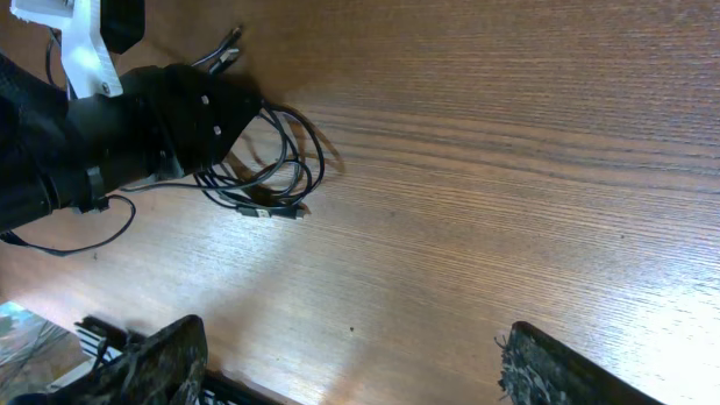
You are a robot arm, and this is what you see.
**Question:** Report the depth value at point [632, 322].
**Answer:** 24.2 centimetres

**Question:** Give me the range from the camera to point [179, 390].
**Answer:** 8.2 centimetres

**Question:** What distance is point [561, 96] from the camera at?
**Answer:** 21.9 centimetres

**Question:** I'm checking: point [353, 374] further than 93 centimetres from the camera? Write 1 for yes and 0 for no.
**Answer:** 0

